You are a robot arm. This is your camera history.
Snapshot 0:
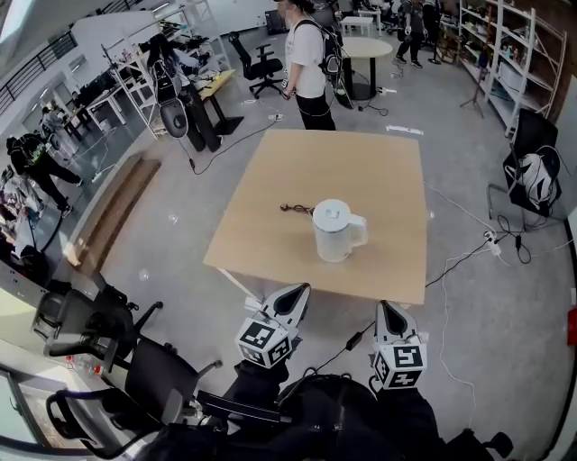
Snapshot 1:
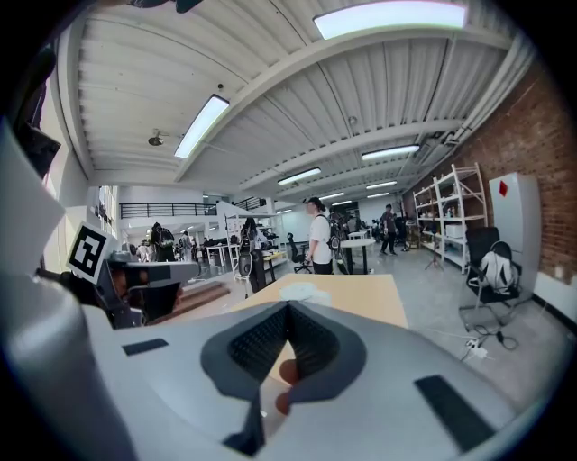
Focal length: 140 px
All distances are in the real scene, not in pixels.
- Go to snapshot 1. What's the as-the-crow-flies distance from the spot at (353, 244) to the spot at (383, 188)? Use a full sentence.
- A straight line from the spot at (353, 244) to the spot at (383, 188) would be 3.58 metres long.
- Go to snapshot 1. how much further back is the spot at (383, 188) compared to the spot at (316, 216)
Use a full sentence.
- Seen from the camera, the spot at (383, 188) lies further off than the spot at (316, 216) by about 2.65 metres.
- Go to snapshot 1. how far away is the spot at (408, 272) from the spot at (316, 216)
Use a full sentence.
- The direct distance between the spot at (316, 216) and the spot at (408, 272) works out to 2.38 metres.
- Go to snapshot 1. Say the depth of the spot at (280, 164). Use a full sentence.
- The distance between the lens and the spot at (280, 164) is 3.16 metres.
